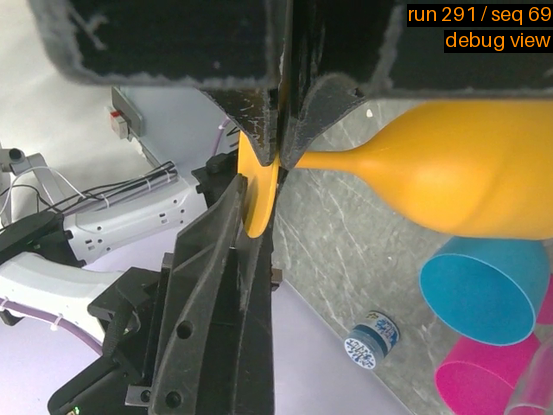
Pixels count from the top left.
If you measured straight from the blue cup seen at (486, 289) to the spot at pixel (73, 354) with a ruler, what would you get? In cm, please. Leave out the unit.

65

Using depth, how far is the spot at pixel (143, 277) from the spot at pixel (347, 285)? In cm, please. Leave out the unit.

41

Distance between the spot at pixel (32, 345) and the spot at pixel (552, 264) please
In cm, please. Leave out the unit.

77

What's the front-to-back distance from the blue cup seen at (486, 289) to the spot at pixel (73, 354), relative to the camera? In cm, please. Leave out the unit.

29

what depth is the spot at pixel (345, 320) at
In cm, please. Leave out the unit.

71

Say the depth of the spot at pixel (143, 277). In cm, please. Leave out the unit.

32

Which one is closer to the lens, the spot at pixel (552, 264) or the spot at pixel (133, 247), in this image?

spot at pixel (552, 264)

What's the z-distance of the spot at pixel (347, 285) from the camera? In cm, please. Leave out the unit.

65

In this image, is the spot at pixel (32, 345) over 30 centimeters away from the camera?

Yes.

